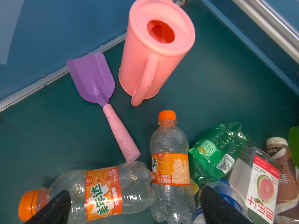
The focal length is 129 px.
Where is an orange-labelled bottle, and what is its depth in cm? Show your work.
Pixel: (103, 193)
Edges: (18, 206), (149, 185)
Apparent size = sqrt((149 - 18)^2 + (206 - 185)^2) = 133 px
Physical size: about 15.3 cm
Distance from the camera = focal length * physical size / apparent size = 129 * 15.3 / 133 = 14.8 cm
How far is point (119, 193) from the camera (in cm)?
15.5
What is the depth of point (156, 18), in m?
0.172
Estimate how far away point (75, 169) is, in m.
0.205
